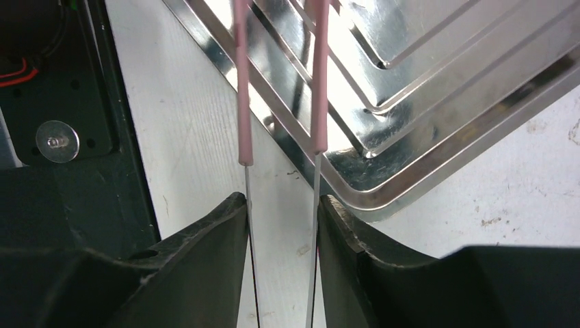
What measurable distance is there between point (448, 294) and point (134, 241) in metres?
0.240

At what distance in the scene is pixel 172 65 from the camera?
20.4 centimetres

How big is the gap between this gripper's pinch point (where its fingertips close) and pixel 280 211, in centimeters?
7.8

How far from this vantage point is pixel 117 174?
0.218 m

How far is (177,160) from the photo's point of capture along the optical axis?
0.713ft

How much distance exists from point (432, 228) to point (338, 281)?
0.552 ft

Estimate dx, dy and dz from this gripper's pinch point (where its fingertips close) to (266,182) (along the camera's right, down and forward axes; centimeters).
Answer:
(-1.3, -0.4, 7.2)

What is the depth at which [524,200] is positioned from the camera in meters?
0.224

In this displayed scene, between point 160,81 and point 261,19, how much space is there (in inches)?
3.23

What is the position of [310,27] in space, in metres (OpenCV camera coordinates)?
(0.015, -0.091, 0.199)

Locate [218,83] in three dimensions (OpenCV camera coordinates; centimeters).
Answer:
(-4.8, -5.6, 20.7)

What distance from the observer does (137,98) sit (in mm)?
208

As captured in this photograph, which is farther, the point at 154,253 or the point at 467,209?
the point at 467,209

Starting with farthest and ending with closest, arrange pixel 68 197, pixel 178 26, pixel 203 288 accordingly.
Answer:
pixel 68 197
pixel 178 26
pixel 203 288

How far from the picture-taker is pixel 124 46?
0.202 m

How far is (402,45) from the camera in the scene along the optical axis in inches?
7.93

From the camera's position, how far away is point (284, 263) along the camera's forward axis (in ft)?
0.767

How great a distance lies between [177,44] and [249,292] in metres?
0.194

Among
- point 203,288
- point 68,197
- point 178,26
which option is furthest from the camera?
point 68,197

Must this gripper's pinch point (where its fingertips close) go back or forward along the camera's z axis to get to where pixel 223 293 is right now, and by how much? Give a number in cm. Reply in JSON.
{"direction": "back", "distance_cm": 5.7}

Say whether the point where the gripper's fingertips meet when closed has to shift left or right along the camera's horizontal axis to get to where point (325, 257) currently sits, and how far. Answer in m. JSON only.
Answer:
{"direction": "right", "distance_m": 0.018}

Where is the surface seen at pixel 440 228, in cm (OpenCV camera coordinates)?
(11.8, 5.0, 22.9)

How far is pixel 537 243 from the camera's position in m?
0.231

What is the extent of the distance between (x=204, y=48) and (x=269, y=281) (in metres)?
0.180

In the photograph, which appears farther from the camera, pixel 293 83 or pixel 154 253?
pixel 293 83

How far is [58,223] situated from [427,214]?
0.925ft

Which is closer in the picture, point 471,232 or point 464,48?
point 464,48
